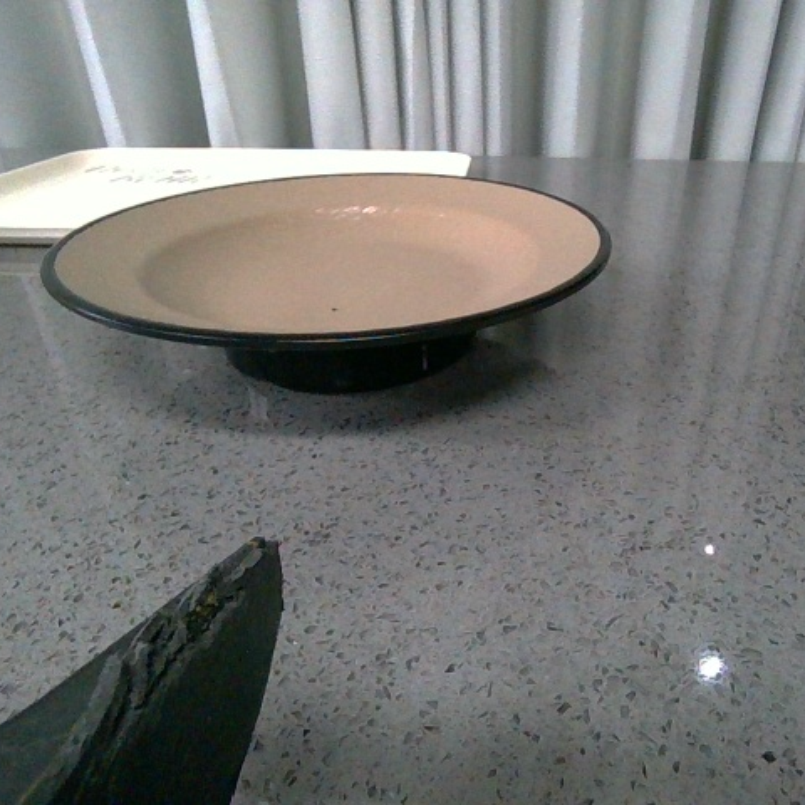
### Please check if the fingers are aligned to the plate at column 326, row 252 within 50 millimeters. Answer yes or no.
no

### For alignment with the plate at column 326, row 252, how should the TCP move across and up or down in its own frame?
left 8.9 centimeters, down 3.1 centimeters

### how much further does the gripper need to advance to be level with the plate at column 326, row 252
25.9 centimeters

